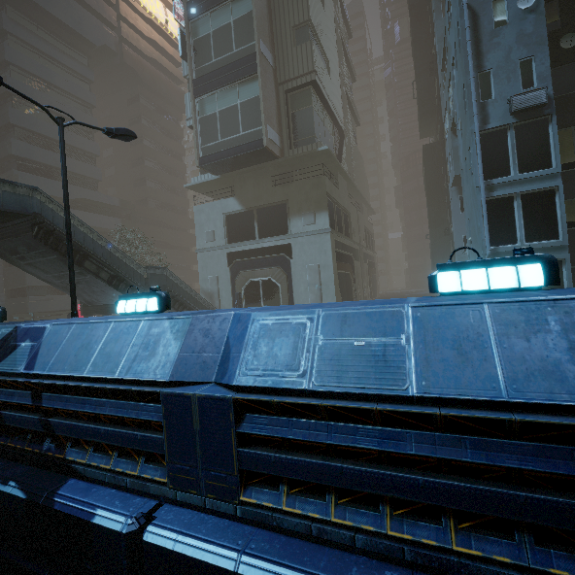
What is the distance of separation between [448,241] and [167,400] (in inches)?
1220

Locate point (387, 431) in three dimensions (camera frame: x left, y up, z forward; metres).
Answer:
(-0.88, -1.27, 2.77)

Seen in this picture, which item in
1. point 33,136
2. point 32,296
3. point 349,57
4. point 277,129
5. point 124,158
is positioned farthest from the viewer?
point 124,158

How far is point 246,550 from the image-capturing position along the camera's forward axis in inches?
117

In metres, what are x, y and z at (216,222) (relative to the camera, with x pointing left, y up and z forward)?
(6.07, 5.50, 26.24)

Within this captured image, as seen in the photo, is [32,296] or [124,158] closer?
[32,296]

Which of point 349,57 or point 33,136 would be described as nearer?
point 33,136

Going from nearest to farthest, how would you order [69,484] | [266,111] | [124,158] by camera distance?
[69,484], [266,111], [124,158]

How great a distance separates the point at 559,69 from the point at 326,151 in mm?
12453

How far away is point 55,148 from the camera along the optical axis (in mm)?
32591

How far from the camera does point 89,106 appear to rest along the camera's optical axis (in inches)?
1435

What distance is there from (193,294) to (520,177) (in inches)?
723

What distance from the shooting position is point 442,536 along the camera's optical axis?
2.58 metres

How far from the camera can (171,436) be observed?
12.1ft

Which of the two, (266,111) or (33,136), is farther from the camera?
(33,136)

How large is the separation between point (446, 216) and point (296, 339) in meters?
30.6

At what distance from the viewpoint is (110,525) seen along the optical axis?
352 cm

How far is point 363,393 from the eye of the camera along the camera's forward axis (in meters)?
2.86

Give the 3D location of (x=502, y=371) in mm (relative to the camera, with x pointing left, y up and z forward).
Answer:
(-1742, -679, 2552)

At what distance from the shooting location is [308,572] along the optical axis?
8.82 feet

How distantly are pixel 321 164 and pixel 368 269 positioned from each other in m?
16.7

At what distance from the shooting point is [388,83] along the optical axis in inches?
2672

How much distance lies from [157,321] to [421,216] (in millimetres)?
62905
